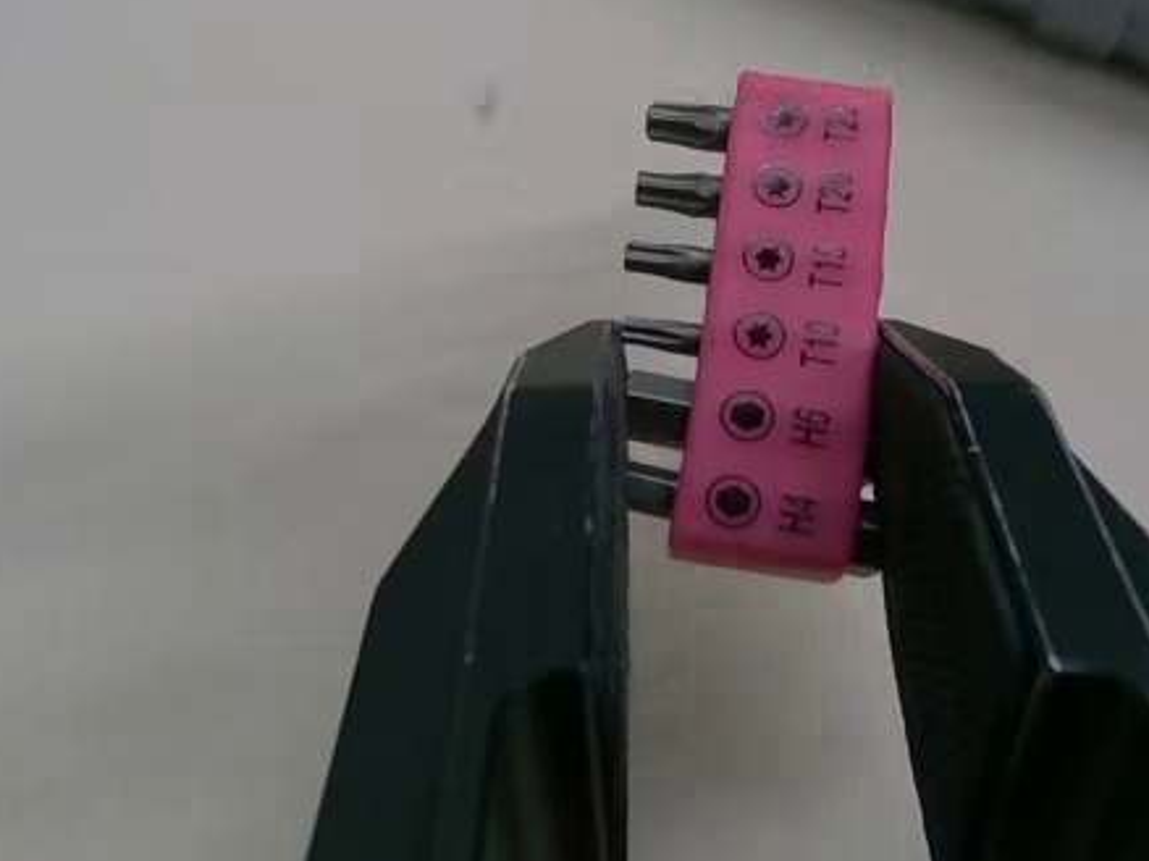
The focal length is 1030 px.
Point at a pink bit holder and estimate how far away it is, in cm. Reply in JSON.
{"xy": [777, 311], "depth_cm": 9.6}
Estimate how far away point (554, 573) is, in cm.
6.3
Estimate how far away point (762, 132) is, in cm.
10.5
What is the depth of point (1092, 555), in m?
0.063
